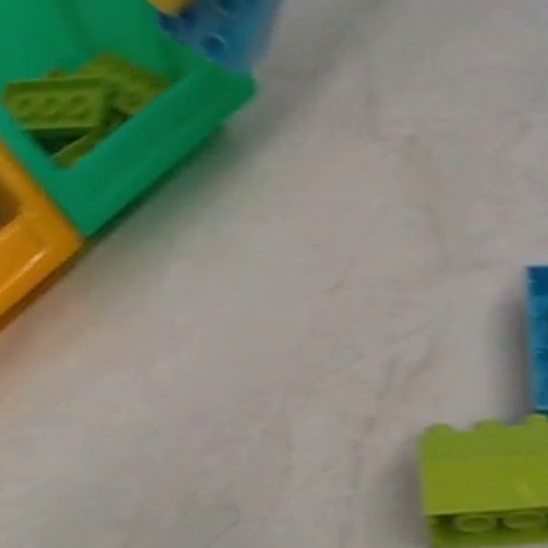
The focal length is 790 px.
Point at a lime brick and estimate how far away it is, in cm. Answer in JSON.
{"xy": [526, 478], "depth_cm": 24.7}
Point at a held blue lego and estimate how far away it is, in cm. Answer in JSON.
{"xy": [235, 13], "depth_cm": 23.1}
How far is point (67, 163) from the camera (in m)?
0.407
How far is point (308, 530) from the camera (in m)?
0.287
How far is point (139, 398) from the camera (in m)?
0.339
